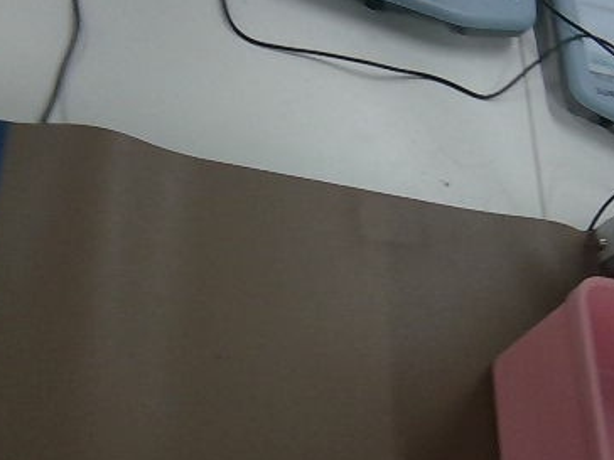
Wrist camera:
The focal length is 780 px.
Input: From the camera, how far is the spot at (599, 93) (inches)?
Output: 27.2 in
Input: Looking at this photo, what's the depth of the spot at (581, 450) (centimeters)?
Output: 34.9 cm
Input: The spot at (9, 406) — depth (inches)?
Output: 14.3 in
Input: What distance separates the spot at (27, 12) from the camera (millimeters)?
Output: 588 mm
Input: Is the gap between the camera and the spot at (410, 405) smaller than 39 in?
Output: Yep
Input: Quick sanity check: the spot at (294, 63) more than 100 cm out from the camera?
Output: Nope
